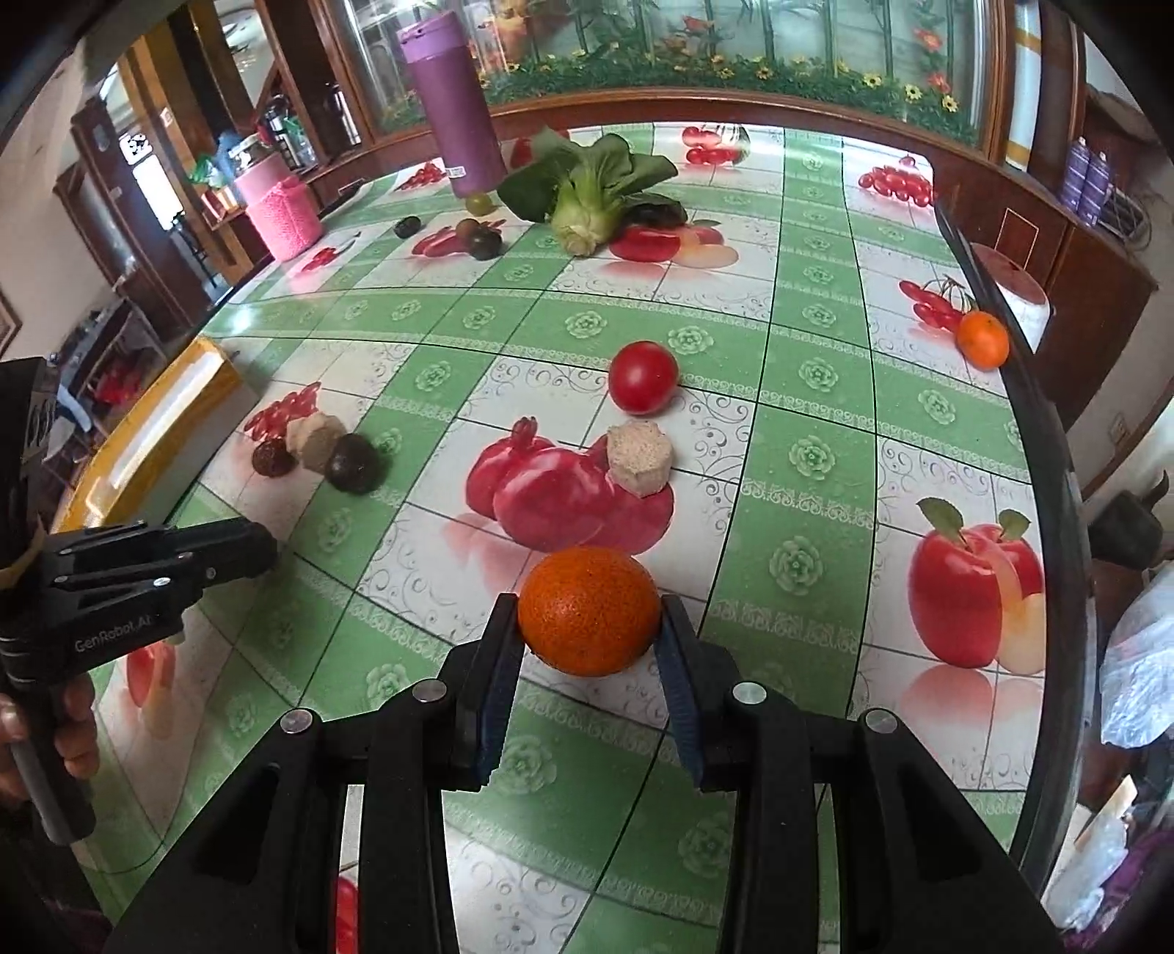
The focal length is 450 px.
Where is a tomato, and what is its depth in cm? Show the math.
Position in the image: (642, 376)
Edge pixels: (611, 362), (673, 393)
Apparent size = √((673 − 611)² + (393 − 362)²) = 69 px
Physical size ≈ 2.8 cm
Depth = focal length × physical size / apparent size = 450 × 2.8 / 69 = 18.3 cm
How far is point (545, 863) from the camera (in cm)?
10.6
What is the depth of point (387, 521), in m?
0.19
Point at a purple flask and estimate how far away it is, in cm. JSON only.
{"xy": [483, 164], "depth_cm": 36.8}
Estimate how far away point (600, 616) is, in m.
0.10
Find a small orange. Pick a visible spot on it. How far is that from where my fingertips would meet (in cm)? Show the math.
Where the fingertips would meet: at (587, 614), depth ≈ 12.9 cm
Small orange: at (588, 604), depth ≈ 9.9 cm
Ahead = object depth − fingertip depth = 9.9 − 12.9 = -3.0 cm
Right of the fingertips ≈ 0.0 cm
Down from the fingertips ≈ -1.1 cm
Total distance = √(ahead² + right² + down²) = √((-3.0)² + 0.0² + (-1.1)²) = 3.2 cm
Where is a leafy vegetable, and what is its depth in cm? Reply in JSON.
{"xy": [585, 187], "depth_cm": 25.8}
